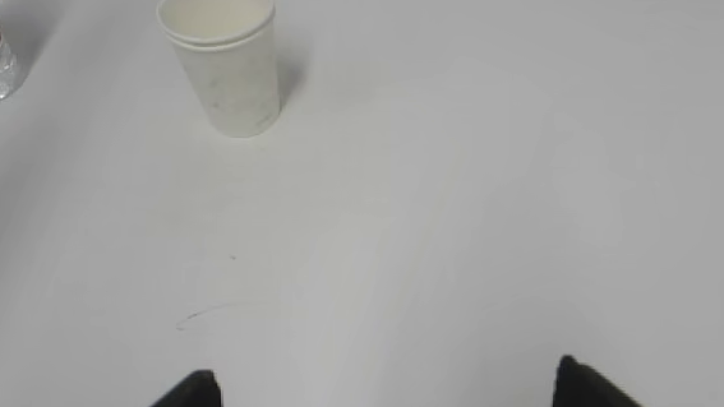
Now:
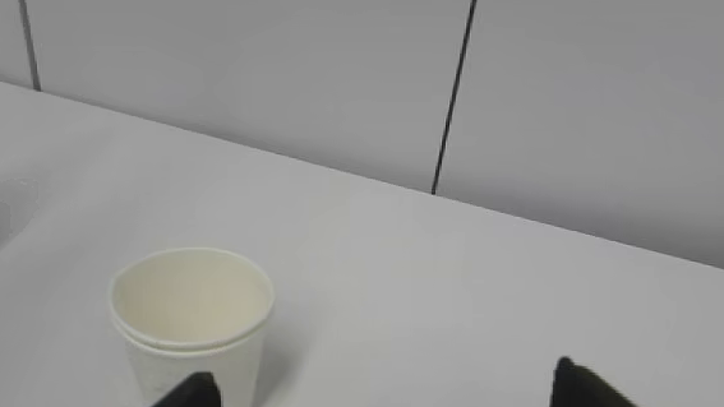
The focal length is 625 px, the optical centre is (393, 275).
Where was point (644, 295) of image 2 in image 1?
out of view
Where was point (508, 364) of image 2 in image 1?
[466, 42]
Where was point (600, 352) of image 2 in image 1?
[541, 21]
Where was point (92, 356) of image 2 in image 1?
[150, 88]
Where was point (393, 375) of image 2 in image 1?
[376, 65]
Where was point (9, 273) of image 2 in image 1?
[62, 43]
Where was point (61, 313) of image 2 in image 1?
[114, 63]
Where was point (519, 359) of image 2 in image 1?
[474, 37]
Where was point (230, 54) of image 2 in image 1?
out of view
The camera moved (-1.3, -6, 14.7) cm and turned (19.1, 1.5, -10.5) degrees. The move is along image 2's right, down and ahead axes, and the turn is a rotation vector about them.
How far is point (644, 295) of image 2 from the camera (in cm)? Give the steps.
In image 1: out of view, so can't triangulate
Depth by eye ≈ 51.9 cm
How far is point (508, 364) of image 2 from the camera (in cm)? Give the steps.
In image 1: (466, 42)
Lens distortion: small
Without the rotation = (466, 42) rotated by (-19.1, -1.5, 10.5) degrees = (466, 274)
Disparity in y = 274 - 364 = -90 px
Pixels from centre = 274 - 275 = -1 px
Depth = (focal length · move down - pixels from centre · move ahead) / disparity = (625 · (-6) - (-1) · 14.7) / (-90) = (-3750 - (-14.7)) / (-90) = -3735.3 / (-90) = 41.5 cm
